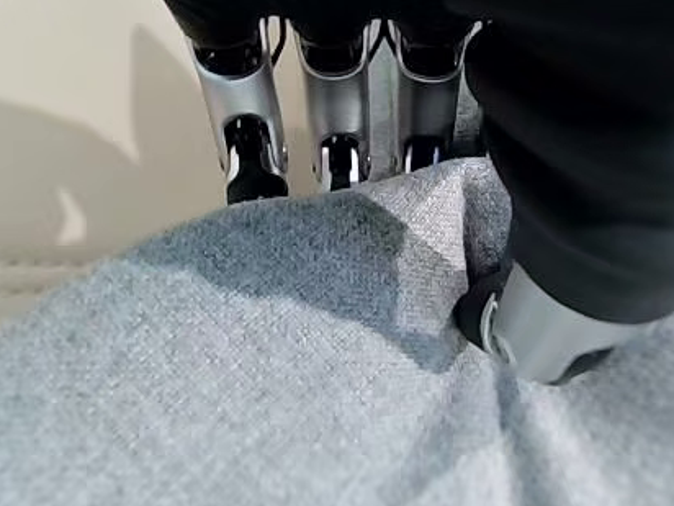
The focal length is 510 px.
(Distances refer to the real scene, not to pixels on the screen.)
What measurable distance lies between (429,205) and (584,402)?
0.188 feet

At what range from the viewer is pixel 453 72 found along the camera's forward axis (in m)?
0.13

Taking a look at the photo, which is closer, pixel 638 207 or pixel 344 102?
pixel 638 207

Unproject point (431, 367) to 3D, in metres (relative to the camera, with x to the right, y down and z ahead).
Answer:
(0.019, 0.023, 0.102)

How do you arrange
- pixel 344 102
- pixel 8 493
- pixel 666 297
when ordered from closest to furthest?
pixel 666 297 → pixel 8 493 → pixel 344 102

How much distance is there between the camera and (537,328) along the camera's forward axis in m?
0.09

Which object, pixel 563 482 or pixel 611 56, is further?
pixel 563 482

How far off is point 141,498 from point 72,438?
0.056 feet

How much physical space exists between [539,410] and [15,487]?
102mm

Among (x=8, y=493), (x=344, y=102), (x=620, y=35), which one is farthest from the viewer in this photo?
(x=344, y=102)

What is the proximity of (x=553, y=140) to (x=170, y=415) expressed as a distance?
0.08 metres

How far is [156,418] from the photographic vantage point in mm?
102

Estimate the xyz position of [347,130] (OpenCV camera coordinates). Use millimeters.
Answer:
(4, -37, 154)

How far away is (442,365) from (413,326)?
1.1 centimetres

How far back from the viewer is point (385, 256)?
0.335 feet

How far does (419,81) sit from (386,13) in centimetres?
3.1

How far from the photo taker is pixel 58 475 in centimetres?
10.2

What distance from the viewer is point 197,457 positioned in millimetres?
102

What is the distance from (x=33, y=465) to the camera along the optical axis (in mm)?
103

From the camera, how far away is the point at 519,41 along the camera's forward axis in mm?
64

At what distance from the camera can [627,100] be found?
5.3 centimetres

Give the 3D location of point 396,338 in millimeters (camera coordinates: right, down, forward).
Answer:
(12, 17, 100)
